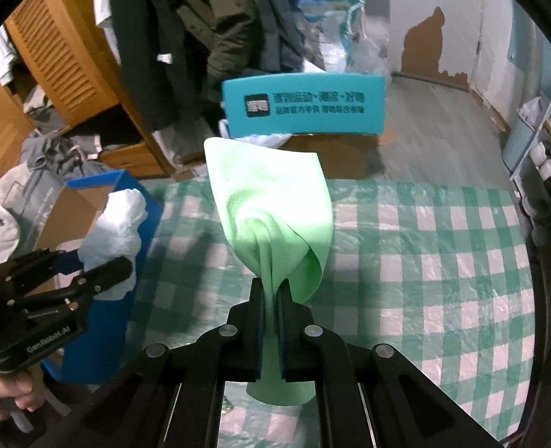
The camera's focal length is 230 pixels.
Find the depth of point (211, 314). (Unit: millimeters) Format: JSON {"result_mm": 271}
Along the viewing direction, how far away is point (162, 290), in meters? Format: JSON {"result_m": 0.282}
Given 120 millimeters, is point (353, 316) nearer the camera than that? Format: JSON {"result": false}
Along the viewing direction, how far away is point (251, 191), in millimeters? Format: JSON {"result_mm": 134}
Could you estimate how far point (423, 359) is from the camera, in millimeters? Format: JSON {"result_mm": 202}
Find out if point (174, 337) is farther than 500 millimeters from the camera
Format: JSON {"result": false}
